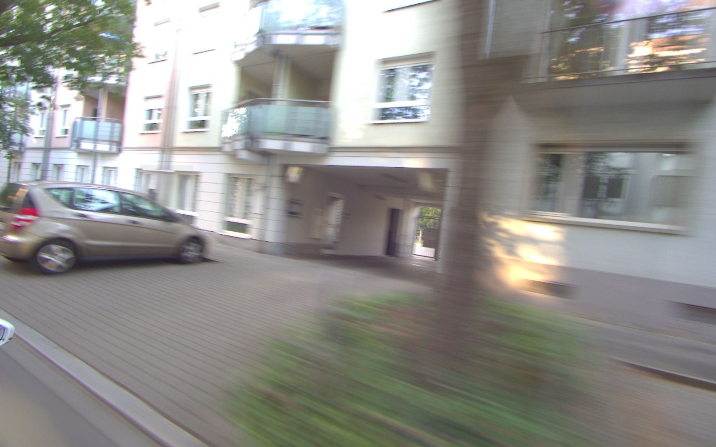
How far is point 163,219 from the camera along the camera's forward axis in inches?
311

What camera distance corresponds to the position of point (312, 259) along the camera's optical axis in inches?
444

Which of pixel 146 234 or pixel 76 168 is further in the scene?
pixel 76 168

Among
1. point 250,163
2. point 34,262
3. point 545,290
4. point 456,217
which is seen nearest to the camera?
point 456,217

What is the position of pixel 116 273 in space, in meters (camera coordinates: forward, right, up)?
(6.95, -4.60, -0.72)

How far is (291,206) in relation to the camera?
1191cm

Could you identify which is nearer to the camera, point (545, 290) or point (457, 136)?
point (457, 136)

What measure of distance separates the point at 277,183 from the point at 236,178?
2.14 meters

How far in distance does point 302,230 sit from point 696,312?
394 inches

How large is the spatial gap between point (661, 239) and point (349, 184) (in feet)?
33.6

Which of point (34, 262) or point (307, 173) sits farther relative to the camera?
point (307, 173)

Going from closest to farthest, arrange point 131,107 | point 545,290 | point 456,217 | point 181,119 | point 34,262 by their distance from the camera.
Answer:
point 456,217
point 34,262
point 545,290
point 181,119
point 131,107

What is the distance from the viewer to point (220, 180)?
12.5 meters

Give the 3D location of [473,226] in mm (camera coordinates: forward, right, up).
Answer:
(2107, 649, 38)

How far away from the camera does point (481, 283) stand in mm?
2127

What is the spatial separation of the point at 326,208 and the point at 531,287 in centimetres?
800

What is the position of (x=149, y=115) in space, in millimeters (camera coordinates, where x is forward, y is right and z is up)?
(15705, -8955, 4854)

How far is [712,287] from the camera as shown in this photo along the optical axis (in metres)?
6.01

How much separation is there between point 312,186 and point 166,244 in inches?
227

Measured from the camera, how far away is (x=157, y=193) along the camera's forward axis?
14324 mm

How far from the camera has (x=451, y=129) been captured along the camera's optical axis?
2208 millimetres

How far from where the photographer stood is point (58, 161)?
63.8 feet

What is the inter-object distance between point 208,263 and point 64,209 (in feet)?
10.3
